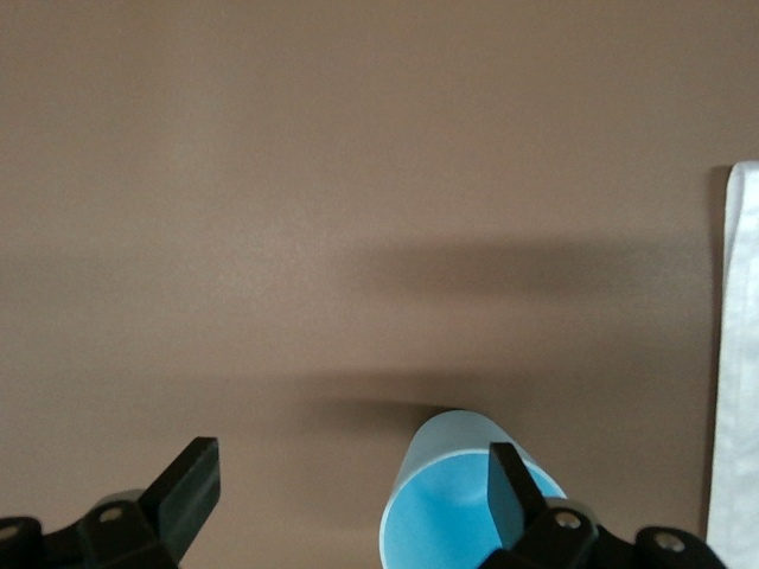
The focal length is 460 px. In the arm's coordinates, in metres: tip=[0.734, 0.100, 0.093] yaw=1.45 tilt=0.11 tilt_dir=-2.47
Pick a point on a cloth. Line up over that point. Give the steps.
Cloth: at (734, 355)
Going straight down, the gripper lands at: (378, 398)
Gap right in the picture: about 0.191 m
Gap up in the picture: about 0.023 m
Picture right, in the arm's axes = (cos(yaw), sin(yaw)) = (cos(1.45), sin(1.45)) = (0.121, 0.993)
Picture up, in the arm's axes = (-sin(yaw), cos(yaw)) = (-0.993, 0.121)
Move = gap right * picture right + gap up * picture up = 0.191 * (0.121, 0.993) + 0.023 * (-0.993, 0.121) = (0.000, 0.192) m
Target = tip + move = (0.734, 0.100) + (0.000, 0.192) = (0.734, 0.292) m
Length of the move = sqrt(0.000^2 + 0.192^2) = 0.192 m
Lined up to begin with (within 0.02 m)? 0.192 >= 0.02, so no
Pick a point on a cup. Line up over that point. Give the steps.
Cup: at (464, 504)
Going straight down, the gripper lands at: (378, 398)
Gap right in the picture: about 0.048 m
Gap up in the picture: about -0.060 m
Picture right, in the arm's axes = (cos(yaw), sin(yaw)) = (cos(1.45), sin(1.45)) = (0.121, 0.993)
Picture up, in the arm's axes = (-sin(yaw), cos(yaw)) = (-0.993, 0.121)
Move = gap right * picture right + gap up * picture up = 0.048 * (0.121, 0.993) + (-0.060) * (-0.993, 0.121) = (0.065, 0.040) m
Target = tip + move = (0.734, 0.100) + (0.065, 0.040) = (0.799, 0.140) m
Length of the move = sqrt(0.065^2 + 0.040^2) = 0.076 m
Lined up to begin with (within 0.02 m)? 0.076 >= 0.02, so no
